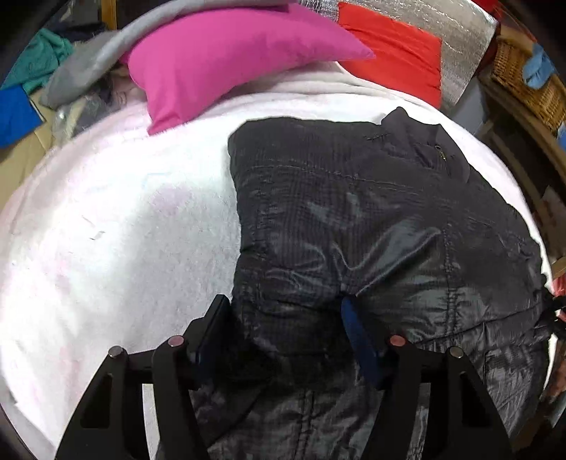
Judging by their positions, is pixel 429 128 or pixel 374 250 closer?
pixel 374 250

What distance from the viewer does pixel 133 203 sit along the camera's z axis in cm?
17.0

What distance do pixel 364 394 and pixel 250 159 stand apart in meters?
0.184

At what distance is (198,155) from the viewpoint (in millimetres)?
203

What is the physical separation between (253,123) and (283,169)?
73 millimetres

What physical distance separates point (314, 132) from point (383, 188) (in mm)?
86

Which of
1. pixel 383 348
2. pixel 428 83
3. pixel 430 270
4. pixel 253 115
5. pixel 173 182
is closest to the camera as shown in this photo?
pixel 383 348

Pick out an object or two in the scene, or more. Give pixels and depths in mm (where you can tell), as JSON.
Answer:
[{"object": "pink pillow", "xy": [230, 60], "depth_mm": 203}, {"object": "black quilted jacket", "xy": [354, 212], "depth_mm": 144}, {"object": "bed", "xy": [106, 219], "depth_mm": 160}, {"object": "red cushion", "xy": [396, 53]}, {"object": "silver quilted mat", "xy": [453, 32]}]

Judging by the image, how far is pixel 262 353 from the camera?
105mm

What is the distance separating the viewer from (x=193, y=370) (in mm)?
64

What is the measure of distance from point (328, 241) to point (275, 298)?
1.87 inches

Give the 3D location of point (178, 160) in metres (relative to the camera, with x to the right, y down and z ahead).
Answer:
(-0.108, -0.085, 0.198)

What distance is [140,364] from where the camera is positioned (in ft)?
0.200

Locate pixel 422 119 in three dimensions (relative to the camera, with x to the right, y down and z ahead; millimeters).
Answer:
(309, -269, 347)

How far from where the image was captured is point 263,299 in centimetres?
11.4

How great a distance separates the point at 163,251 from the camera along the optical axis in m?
0.151

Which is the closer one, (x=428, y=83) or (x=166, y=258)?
(x=166, y=258)

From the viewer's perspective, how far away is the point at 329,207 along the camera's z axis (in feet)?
0.471
